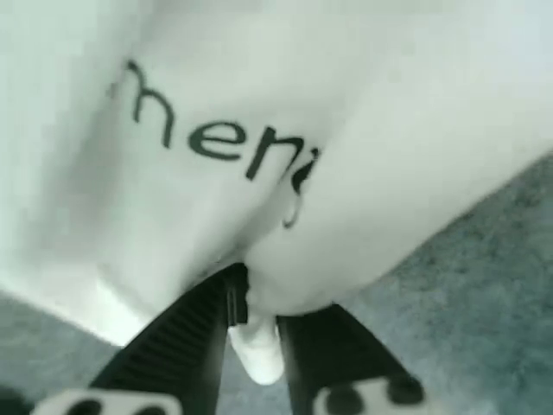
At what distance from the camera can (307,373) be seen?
9.0 centimetres

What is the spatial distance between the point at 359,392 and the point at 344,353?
0.016 meters

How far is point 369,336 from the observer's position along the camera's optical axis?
9.5 cm

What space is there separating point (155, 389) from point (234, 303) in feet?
0.125

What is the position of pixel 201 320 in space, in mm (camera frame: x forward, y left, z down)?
(103, 17, 30)

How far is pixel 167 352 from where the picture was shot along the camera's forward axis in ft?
0.300

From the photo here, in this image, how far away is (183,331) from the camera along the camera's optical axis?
0.098 meters

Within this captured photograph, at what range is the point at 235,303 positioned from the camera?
11.6cm

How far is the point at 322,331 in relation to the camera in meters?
0.101

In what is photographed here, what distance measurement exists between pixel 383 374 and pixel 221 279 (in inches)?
2.14

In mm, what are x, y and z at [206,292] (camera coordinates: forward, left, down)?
(113, 18, 25)

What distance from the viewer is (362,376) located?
84 mm

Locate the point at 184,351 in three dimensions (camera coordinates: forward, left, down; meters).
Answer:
(0.093, 0.019, 0.034)

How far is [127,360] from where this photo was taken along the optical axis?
87mm

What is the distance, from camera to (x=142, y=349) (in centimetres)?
9.1
